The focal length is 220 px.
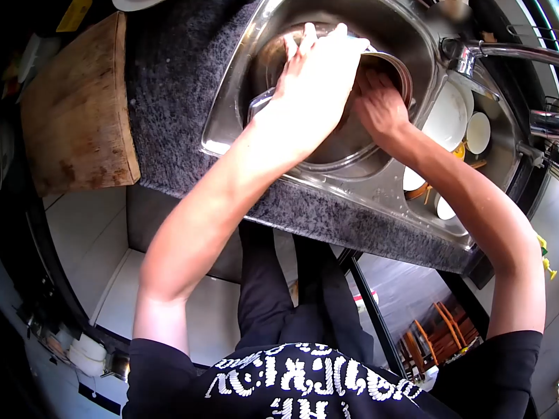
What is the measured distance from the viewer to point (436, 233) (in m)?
0.44

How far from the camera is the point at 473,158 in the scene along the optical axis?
454 mm

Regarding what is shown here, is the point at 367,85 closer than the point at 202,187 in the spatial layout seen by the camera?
No

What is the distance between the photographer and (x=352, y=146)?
0.40 m

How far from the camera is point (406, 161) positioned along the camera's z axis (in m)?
0.24

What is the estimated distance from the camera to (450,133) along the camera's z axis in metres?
0.43

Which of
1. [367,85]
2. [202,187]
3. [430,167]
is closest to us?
[202,187]

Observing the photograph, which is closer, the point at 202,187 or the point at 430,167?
the point at 202,187

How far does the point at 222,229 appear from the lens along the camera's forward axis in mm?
190

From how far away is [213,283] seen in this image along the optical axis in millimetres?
1410

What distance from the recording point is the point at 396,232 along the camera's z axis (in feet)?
1.31

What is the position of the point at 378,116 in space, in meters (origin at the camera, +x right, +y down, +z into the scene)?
(0.142, -0.138, 0.270)

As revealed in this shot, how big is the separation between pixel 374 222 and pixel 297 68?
315mm

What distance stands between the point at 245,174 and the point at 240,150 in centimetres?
2.1

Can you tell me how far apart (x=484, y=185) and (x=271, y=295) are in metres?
0.55

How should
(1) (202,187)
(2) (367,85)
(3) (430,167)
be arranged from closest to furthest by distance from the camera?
(1) (202,187), (3) (430,167), (2) (367,85)

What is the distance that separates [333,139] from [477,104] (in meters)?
0.45

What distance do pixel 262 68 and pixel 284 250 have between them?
47.76 inches

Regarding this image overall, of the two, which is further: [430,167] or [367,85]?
[367,85]

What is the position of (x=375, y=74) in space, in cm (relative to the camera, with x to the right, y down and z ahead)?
(14.8, -21.8, 27.0)

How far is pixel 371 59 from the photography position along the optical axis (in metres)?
0.27

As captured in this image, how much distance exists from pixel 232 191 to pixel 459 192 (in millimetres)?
240

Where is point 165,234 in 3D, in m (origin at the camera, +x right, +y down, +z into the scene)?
(-0.109, 0.024, 0.184)
